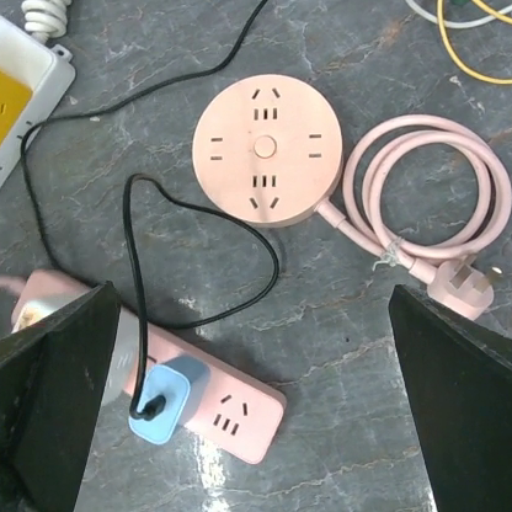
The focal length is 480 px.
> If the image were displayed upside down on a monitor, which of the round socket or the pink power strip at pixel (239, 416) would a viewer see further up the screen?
the pink power strip
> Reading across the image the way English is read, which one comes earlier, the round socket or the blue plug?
the blue plug
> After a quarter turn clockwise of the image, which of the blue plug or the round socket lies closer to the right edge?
the round socket
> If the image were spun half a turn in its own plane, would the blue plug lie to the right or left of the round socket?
right
